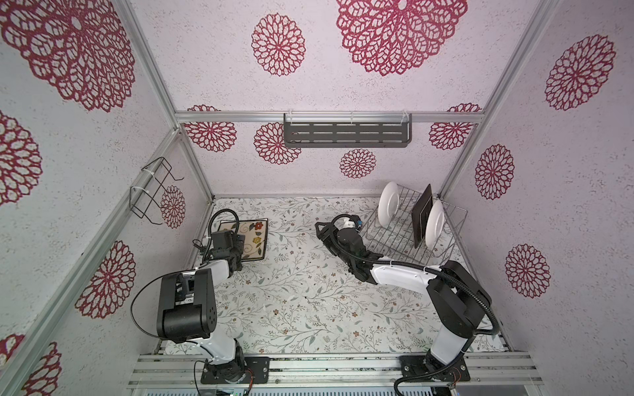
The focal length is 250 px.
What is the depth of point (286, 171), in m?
1.166
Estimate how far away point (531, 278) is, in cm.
78.2
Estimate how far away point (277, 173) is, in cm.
117.0
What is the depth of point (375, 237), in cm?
106.2
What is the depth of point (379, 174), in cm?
120.1
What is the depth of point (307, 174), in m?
1.187
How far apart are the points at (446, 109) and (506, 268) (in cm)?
63.2
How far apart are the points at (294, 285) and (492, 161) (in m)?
0.900
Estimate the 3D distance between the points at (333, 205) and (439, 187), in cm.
55.2
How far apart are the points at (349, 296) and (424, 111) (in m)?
0.764
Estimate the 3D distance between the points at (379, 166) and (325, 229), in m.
0.541
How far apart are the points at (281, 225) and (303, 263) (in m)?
0.222
